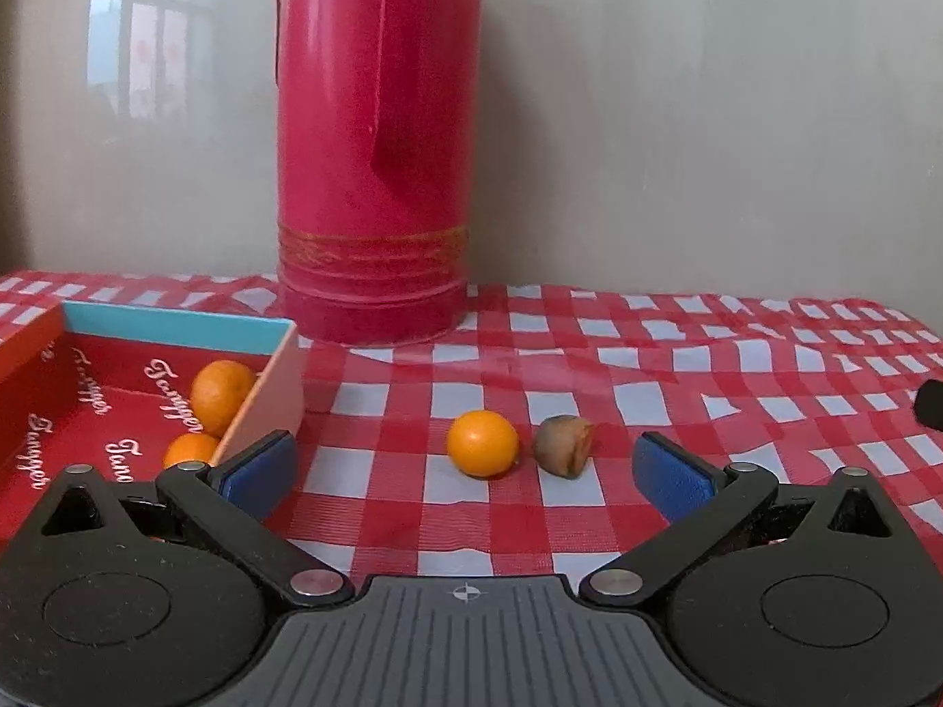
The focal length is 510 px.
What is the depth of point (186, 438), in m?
0.194
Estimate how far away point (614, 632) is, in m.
0.051
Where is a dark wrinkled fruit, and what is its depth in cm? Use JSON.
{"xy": [563, 439], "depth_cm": 23.1}
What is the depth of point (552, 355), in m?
0.332
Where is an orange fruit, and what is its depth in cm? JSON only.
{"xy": [484, 443], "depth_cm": 22.7}
